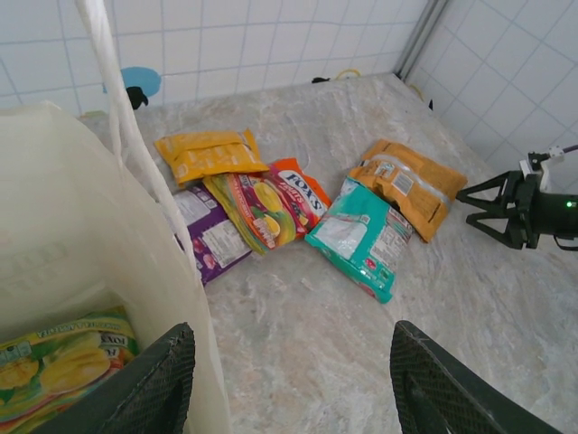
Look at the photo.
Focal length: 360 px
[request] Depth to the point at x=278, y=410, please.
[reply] That's 36.3 cm.
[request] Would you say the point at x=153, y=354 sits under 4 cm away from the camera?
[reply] No
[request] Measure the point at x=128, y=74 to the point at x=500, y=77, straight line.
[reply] Roughly 69.9 cm.
